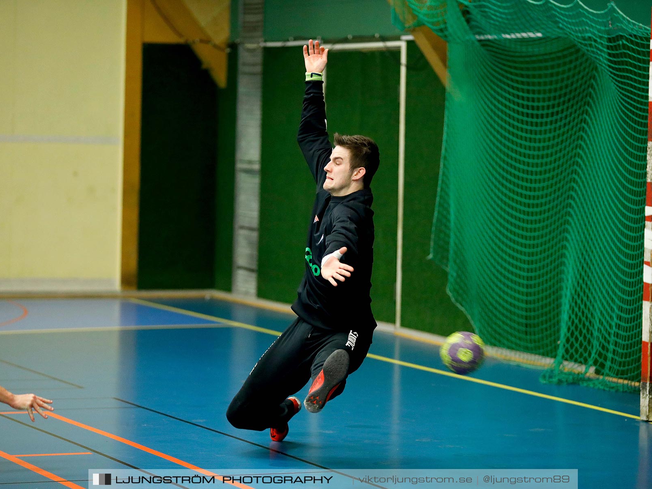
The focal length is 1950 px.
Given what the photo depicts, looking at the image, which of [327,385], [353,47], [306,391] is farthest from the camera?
[353,47]

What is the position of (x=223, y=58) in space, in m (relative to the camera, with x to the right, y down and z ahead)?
(-1.61, -2.93, 30.65)

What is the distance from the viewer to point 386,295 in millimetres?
25183

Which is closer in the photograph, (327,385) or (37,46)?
(327,385)

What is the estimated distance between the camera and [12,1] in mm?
28752

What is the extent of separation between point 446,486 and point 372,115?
45.0 ft

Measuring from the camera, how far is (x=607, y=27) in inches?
725

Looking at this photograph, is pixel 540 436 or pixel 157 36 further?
pixel 157 36

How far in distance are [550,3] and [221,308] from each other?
35.3 ft

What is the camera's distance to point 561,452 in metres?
13.9

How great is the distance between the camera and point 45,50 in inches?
1149

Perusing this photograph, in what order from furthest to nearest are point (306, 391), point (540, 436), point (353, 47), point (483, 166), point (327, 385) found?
point (353, 47), point (483, 166), point (306, 391), point (540, 436), point (327, 385)

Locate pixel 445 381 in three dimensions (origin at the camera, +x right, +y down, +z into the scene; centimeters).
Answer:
(116, 133, 1890)

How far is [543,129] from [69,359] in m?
5.50

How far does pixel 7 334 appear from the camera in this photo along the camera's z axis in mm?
22524

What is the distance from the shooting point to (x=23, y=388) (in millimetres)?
17021

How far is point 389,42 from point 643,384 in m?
9.85

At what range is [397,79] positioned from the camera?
24653mm

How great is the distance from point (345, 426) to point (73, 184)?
15377 millimetres

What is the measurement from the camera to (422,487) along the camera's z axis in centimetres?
1203

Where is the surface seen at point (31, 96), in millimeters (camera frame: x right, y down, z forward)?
(-4401, -2217, 29174)

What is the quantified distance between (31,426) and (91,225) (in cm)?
1575

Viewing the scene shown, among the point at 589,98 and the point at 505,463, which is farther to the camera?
the point at 589,98
